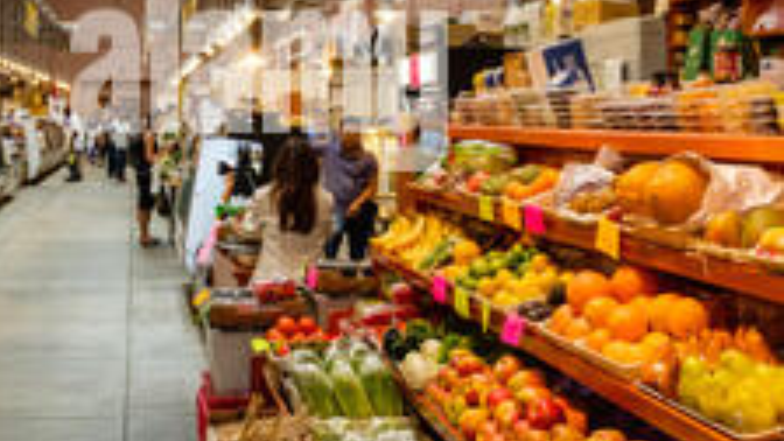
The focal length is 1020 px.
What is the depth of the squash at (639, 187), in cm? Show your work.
Edges: (642, 160), (642, 216)
Actual size ~ 16.6 cm
Size in pixels = 216 - 160 = 56 px
Depth = focal length * actual size / size in pixels = 1020 * 16.6 / 56 = 302.4 cm
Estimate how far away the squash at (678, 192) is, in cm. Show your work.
Edges: (677, 157), (677, 226)
Actual size ~ 19.2 cm
Size in pixels = 226 - 157 = 69 px
Depth = focal length * actual size / size in pixels = 1020 * 19.2 / 69 = 283.8 cm
